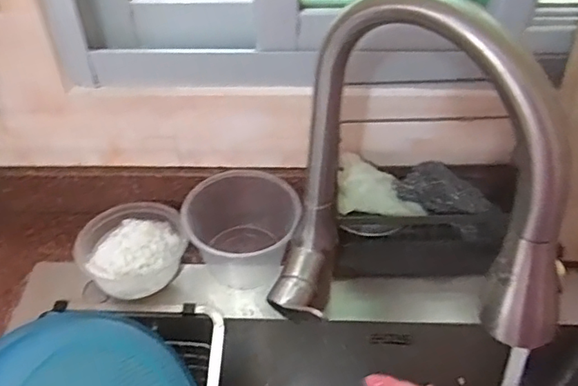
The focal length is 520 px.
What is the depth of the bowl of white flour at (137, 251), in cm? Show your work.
Endpoints: (72, 246), (187, 246)
Actual span ≈ 14.5 cm
Span in pixels = 187 − 72 = 115 px
Depth = focal length × actual span ÷ span in pixels = 520 × 14.5 ÷ 115 = 65.6 cm
